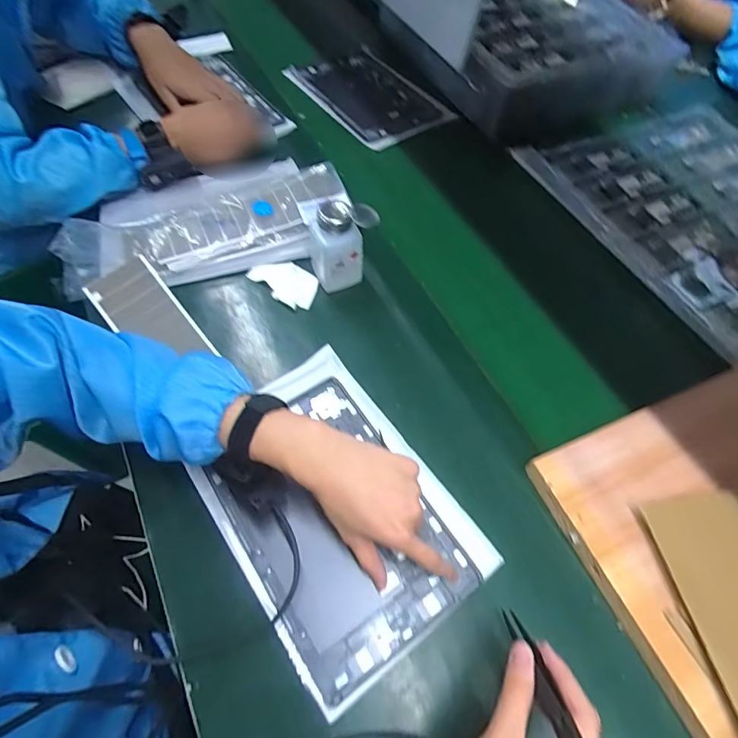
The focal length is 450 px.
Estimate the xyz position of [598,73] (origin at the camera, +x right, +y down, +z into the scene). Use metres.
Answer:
(0.391, -0.503, 0.757)

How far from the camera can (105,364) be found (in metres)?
0.386

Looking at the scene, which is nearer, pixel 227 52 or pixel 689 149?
pixel 689 149

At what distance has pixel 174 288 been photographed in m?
0.570

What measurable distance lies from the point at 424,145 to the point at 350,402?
50.8 cm

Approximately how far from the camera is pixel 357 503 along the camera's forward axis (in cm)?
35.8

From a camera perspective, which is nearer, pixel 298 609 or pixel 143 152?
pixel 298 609

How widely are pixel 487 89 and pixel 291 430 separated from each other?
2.249 feet

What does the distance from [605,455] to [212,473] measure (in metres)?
0.399

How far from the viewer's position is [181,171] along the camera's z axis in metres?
0.648

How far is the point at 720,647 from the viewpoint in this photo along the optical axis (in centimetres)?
36.8

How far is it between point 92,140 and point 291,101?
37.1 centimetres

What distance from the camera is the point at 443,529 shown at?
1.411 feet

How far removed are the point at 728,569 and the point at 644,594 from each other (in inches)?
3.31

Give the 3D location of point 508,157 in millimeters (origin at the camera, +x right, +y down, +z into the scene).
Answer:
(236, -358, 754)

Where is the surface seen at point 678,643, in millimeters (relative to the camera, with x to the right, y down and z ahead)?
(256, 227, 368)

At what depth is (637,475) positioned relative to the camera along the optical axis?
0.443 m

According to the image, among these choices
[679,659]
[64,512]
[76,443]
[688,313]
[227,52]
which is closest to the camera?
[679,659]

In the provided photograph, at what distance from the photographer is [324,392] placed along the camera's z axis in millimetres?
499

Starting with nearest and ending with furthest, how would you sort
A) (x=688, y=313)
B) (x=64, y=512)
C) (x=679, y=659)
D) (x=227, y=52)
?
(x=679, y=659)
(x=64, y=512)
(x=688, y=313)
(x=227, y=52)

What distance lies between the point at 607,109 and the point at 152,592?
1.034 meters

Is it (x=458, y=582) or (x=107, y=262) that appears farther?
(x=107, y=262)

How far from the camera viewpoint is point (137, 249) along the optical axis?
1.818 feet
